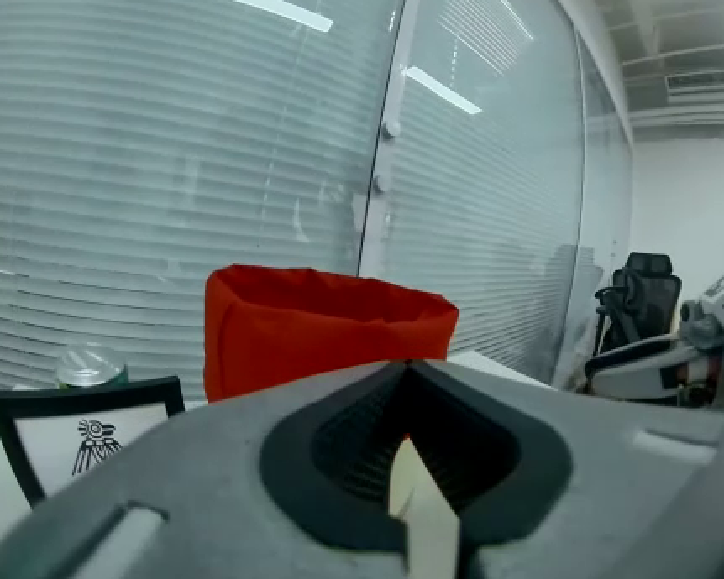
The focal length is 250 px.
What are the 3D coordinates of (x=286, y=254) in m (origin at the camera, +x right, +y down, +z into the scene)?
(-0.112, -0.050, 0.371)

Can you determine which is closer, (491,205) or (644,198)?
(491,205)

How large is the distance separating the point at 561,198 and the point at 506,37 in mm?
631

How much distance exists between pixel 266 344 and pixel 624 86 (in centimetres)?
383.8

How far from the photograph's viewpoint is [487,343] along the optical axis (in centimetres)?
67.3

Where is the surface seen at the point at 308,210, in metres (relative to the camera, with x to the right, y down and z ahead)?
(-0.083, -0.115, 0.367)

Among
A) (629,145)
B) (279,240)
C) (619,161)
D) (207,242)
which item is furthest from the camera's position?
(629,145)

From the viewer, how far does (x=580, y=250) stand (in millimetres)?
937

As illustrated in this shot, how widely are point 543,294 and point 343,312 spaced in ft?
2.844

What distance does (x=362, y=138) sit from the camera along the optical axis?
0.369 meters

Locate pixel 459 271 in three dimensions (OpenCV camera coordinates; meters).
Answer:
(0.220, -0.038, 0.545)

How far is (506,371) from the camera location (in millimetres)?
473

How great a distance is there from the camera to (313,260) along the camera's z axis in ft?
1.285

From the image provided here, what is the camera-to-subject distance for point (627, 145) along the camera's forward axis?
1.428 m

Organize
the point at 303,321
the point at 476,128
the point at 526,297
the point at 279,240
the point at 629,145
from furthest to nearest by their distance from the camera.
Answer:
the point at 629,145 → the point at 526,297 → the point at 476,128 → the point at 279,240 → the point at 303,321

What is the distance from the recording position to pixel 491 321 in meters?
0.658

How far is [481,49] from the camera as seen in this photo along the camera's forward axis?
16.26 inches

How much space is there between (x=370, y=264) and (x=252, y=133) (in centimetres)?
26.8

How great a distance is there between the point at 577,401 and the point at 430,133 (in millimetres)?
502

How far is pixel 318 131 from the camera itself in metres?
0.339

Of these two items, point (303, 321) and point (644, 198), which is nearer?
point (303, 321)

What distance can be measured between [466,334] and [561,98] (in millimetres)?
1031

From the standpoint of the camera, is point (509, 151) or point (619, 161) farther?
point (619, 161)
